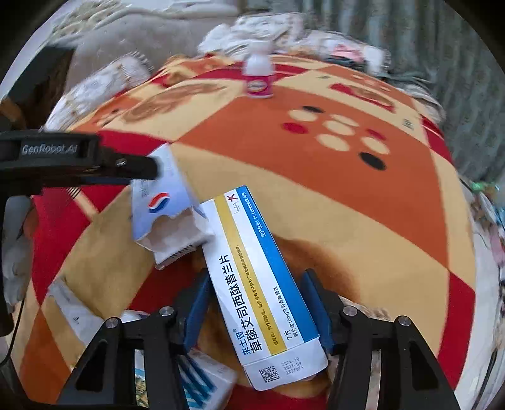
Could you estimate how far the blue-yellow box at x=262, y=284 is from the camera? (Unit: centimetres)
about 10.0 cm

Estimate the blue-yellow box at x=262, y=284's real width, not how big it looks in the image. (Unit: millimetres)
about 42 mm

